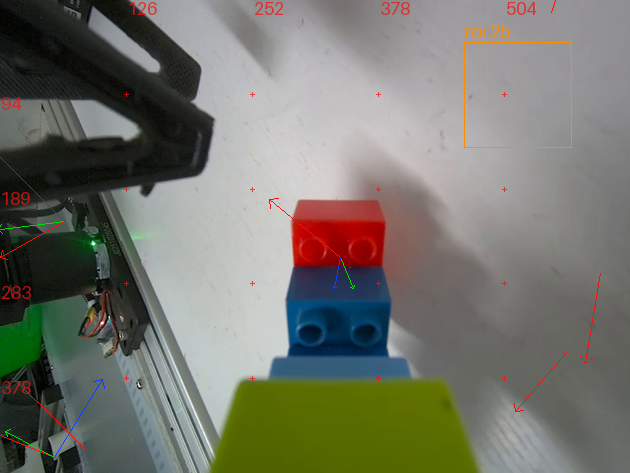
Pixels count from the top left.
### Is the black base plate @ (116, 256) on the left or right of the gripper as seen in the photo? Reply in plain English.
With respect to the fingers, the black base plate @ (116, 256) is located on the left.

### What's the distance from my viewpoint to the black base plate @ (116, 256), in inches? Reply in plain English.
In camera coordinates, the black base plate @ (116, 256) has a depth of 11.7 inches.

